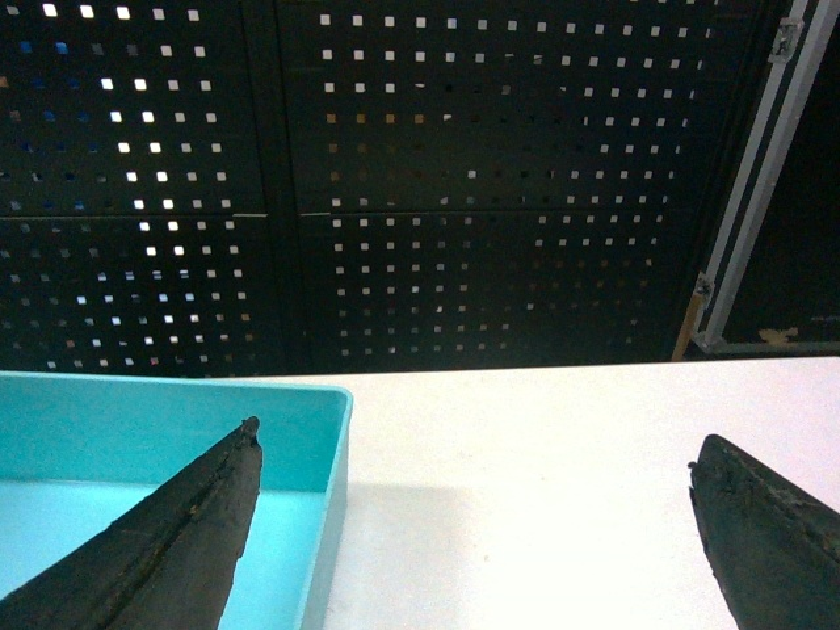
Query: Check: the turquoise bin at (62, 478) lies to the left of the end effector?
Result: yes
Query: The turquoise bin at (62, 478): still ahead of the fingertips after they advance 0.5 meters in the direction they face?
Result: no
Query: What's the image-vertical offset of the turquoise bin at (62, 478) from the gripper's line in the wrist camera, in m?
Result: down: 0.240
